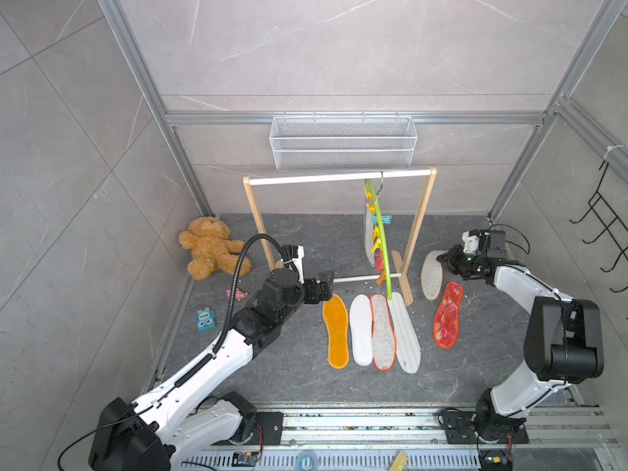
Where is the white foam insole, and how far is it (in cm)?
(362, 333), 90.6 cm
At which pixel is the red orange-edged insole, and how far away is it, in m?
(447, 317), 0.946 m
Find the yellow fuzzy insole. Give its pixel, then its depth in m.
(336, 319), 0.942 m
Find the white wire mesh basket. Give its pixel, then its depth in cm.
(306, 149), 95.1 cm
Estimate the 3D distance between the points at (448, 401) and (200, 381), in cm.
64.6
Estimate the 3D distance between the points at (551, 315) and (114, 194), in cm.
97.5
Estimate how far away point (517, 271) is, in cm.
64.3
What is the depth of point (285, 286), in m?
0.577
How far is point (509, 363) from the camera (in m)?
0.862
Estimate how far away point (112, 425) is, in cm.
39.6
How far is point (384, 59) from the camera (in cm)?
81.6
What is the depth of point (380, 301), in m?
0.971
